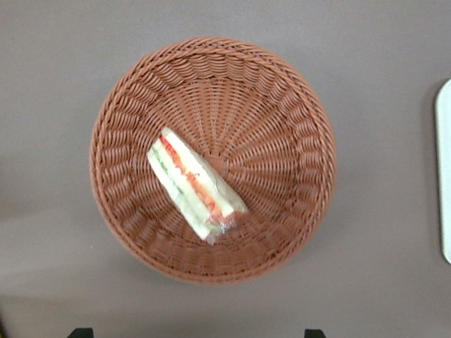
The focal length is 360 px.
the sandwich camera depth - 38.5cm
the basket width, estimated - 28.8cm
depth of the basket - 44.9cm
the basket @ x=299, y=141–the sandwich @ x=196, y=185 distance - 15.3cm
